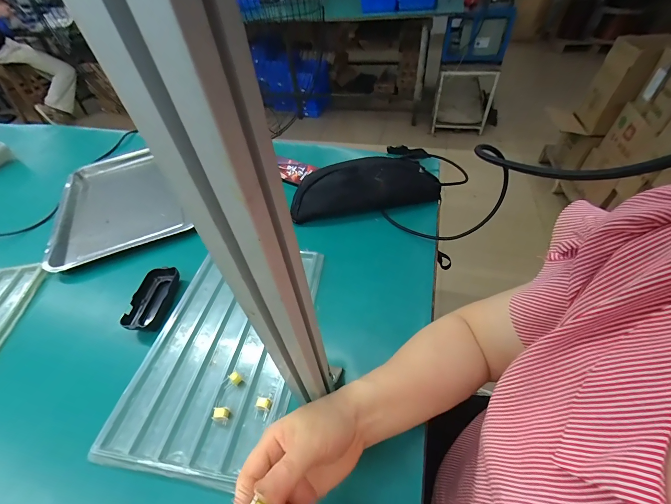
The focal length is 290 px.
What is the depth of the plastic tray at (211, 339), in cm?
41.6
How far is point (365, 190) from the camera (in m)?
0.524
